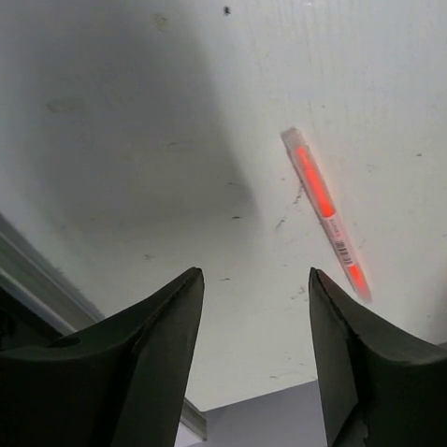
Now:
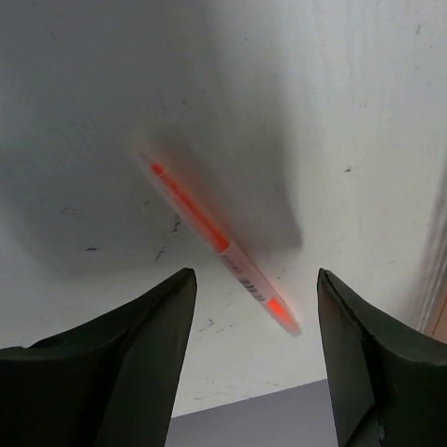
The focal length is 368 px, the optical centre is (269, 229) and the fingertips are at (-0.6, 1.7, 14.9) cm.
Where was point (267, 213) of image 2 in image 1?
[361, 188]
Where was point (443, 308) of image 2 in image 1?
out of view
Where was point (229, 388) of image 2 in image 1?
[301, 366]
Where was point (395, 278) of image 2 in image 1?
out of view
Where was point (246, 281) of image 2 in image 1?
[341, 244]
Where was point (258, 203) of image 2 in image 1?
[356, 179]
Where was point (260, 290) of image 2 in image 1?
[349, 253]
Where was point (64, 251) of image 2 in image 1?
[217, 218]
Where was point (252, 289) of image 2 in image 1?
[344, 252]
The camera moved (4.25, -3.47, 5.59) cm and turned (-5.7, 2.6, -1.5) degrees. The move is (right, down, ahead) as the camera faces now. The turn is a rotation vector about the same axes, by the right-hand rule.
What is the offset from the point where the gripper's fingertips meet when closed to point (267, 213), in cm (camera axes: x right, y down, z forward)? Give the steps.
Match in image 1: (361, 188)
Lens distortion: small
Without the rotation = (361, 188) rotated by (5.7, -2.6, 1.5) degrees = (346, 153)
Parallax in x = 346 − 267 = 79 px
Pixels from centre = 346 − 269 = 77 px
Depth = (focal length × move right − pixels from centre × move ahead) / parallax = (368 × 4.25 − 77 × 5.59) / 79 = (1564 − 430.43) / 79 = 1133.57 / 79 = 14.3 cm
Right of the camera = (x − centre x) × depth / focal length = (267 − 269) × 14.3 / 368 = -0.1 cm
Down from the camera = (y − centre y) × depth / focal length = (213 − 229) × 14.3 / 368 = -0.6 cm
From the fingertips = (right, down, depth) − fingertips = (-0.1, -0.6, 14.3) − (-0.6, 1.7, 14.9) = (0.5, -2.3, -0.6) cm
Would closing now pinch that exact spot? no
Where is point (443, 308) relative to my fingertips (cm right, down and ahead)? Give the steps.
Match in image 1: out of view, so can't triangulate
Estimated depth ≈ 23.3 cm
Right of the camera = (x − centre x) × depth / focal length = (443 − 269) × 23.3 / 368 = 11.0 cm
Down from the camera = (y − centre y) × depth / focal length = (308 − 229) × 23.3 / 368 = 5.0 cm
From the fingertips = (right, down, depth) − fingertips = (11.0, 5.0, 23.3) − (-0.6, 1.7, 14.9) = (11.6, 3.3, 8.4) cm
Would closing now pinch that exact spot? no
